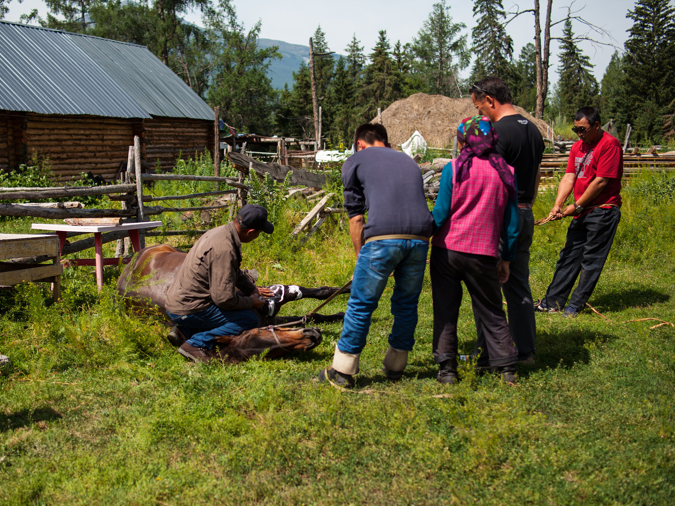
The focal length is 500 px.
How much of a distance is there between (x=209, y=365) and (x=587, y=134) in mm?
4395

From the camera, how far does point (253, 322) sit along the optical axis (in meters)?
4.41

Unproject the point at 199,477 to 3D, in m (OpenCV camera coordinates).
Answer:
(-0.73, 1.19, 2.66)

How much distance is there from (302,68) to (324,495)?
49387 millimetres

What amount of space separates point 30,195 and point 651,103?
40054 millimetres

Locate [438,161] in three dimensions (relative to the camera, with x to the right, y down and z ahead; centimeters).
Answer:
(256, -234, 1268)

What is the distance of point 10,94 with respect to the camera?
46.6 ft

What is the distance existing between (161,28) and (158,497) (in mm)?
44618

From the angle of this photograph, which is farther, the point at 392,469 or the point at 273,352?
the point at 273,352

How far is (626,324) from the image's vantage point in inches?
195

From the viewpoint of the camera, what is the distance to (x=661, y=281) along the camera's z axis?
6703 millimetres

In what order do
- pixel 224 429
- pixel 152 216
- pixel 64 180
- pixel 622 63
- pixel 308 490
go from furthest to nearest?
pixel 622 63 > pixel 64 180 > pixel 152 216 > pixel 224 429 > pixel 308 490

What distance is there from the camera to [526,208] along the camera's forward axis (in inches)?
151

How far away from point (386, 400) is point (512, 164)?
1.97 m

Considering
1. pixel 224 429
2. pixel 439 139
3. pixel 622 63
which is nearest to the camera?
pixel 224 429

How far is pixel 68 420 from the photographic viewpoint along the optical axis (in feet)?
11.1

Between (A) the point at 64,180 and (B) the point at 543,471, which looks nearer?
(B) the point at 543,471

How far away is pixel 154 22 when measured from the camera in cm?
4203

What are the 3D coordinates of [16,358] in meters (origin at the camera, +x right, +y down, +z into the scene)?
(-2.75, 0.91, 4.32)

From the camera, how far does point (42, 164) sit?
1489 cm

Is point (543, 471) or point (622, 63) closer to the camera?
point (543, 471)

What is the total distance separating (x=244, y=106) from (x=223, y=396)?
44.1 meters

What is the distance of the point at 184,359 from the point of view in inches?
170
